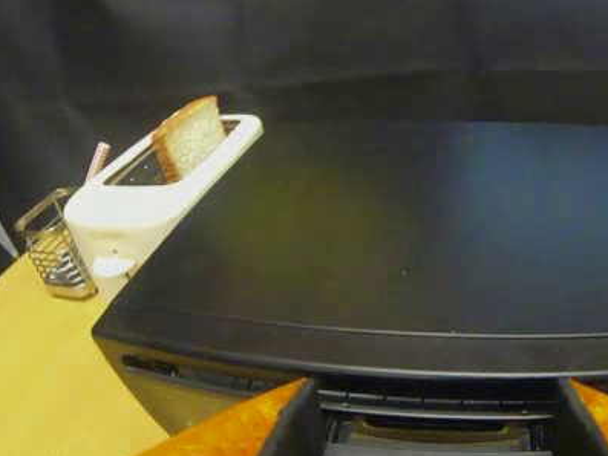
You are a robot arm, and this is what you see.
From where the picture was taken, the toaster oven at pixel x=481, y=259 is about 19.1 cm away.
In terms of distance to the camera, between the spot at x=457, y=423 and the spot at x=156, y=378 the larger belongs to the spot at x=156, y=378.
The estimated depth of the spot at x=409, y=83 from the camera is 54.7 cm.
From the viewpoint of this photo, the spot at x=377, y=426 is 15.6 cm away.
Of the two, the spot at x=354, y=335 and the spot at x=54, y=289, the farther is the spot at x=54, y=289.
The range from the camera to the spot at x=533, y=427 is 13.8 cm.
